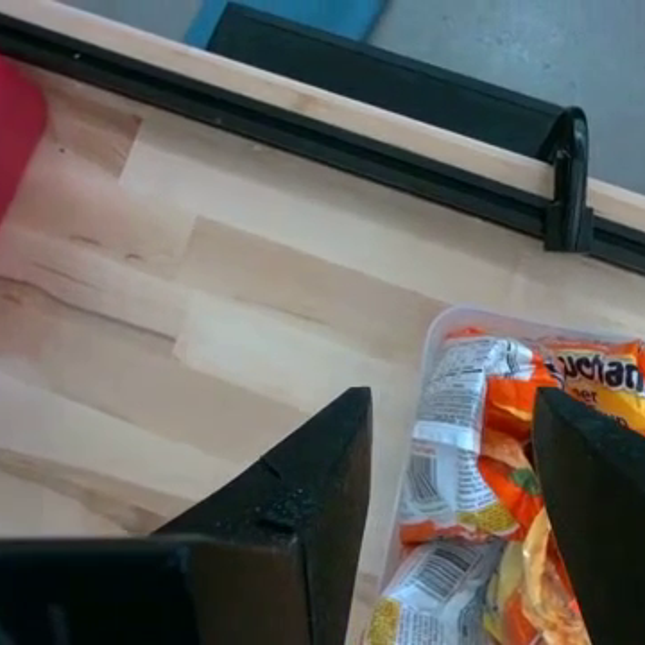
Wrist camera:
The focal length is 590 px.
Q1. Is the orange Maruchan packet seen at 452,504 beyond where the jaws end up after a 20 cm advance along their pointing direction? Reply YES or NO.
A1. NO

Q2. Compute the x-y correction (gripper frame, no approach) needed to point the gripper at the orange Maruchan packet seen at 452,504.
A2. 0.6 cm to the right, then 9.5 cm down

